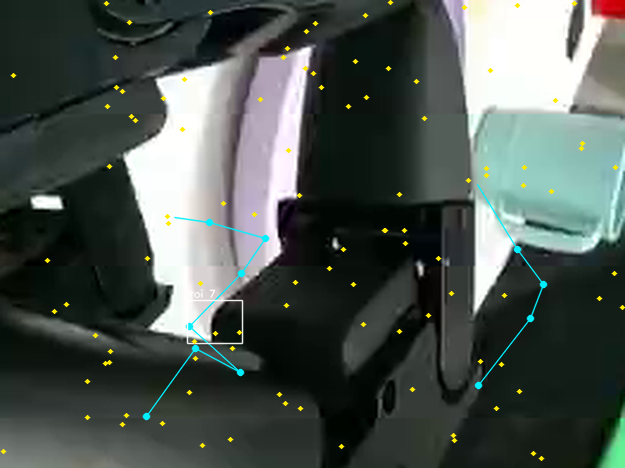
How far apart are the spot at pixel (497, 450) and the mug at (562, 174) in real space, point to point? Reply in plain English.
That's roughly 48 centimeters.
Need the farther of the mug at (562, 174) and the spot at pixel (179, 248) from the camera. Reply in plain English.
The farther one is the mug at (562, 174).
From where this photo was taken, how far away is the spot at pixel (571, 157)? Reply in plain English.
Somewhere near 57 centimeters.
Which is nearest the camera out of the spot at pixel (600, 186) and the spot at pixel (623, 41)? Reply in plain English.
The closer one is the spot at pixel (600, 186).
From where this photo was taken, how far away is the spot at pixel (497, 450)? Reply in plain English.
That's 98 centimeters.
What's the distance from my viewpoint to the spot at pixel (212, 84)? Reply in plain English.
31 centimeters.
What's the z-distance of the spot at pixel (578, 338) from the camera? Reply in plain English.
Somewhere near 105 centimeters.
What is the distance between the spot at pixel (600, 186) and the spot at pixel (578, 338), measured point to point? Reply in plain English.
About 52 centimeters apart.
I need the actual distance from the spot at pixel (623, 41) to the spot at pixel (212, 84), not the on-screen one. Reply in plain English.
Just about 215 centimeters.
